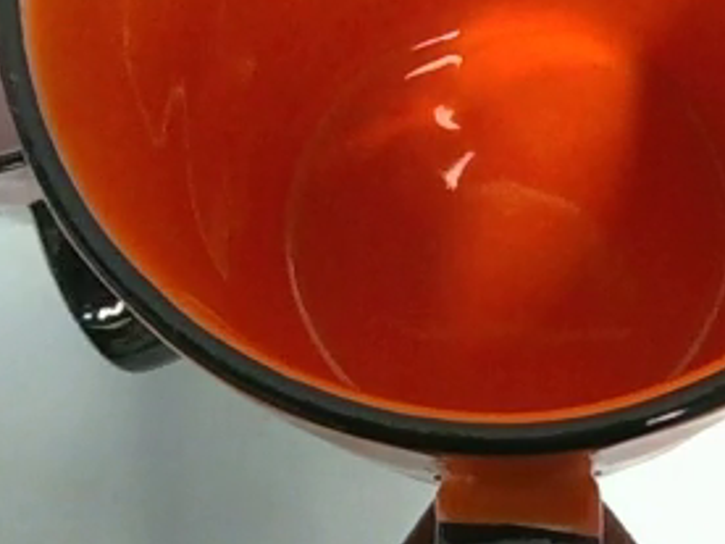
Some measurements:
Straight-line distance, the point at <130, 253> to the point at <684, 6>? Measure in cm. 8
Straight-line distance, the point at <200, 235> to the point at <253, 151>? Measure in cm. 2
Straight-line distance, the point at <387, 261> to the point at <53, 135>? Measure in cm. 6
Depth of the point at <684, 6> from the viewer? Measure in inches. 5
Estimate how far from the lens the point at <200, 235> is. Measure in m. 0.12
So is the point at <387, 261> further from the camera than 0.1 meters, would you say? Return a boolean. true
